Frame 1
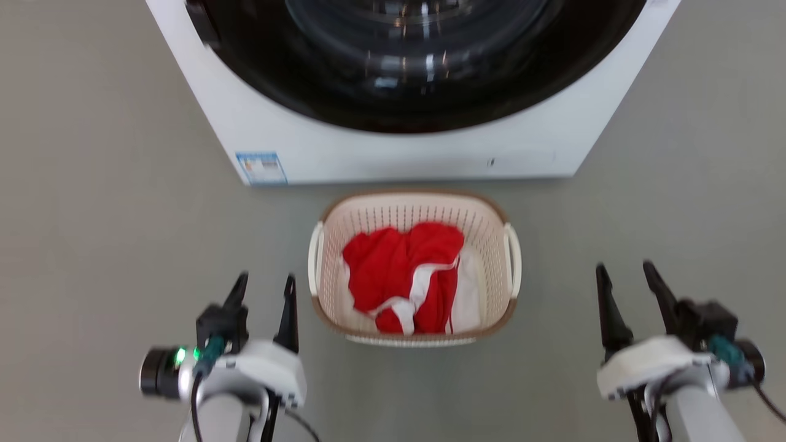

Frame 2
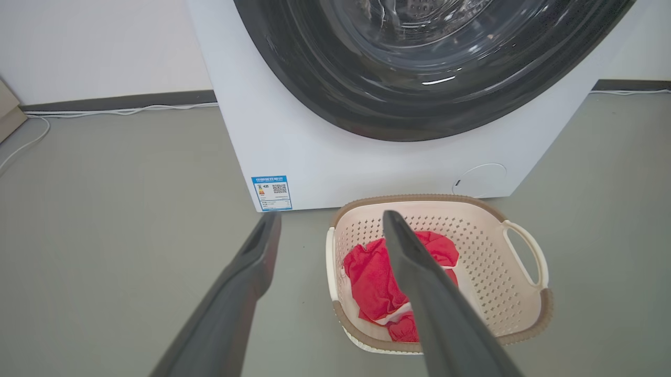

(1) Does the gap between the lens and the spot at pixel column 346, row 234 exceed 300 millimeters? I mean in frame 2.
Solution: yes
